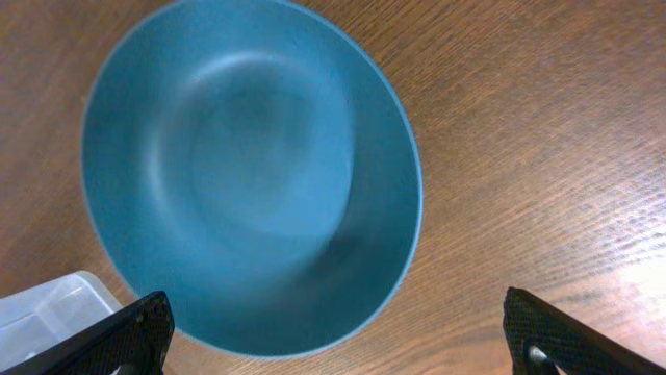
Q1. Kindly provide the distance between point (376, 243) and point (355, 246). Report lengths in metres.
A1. Approx. 0.019 m.

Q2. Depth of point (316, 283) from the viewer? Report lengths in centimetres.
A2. Approx. 22.6 cm.

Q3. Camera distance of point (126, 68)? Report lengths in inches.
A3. Approx. 7.6 in.

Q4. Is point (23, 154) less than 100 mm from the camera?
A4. No.

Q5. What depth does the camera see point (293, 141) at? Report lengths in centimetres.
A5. Approx. 21.7 cm.

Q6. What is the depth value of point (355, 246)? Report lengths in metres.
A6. Approx. 0.214 m.

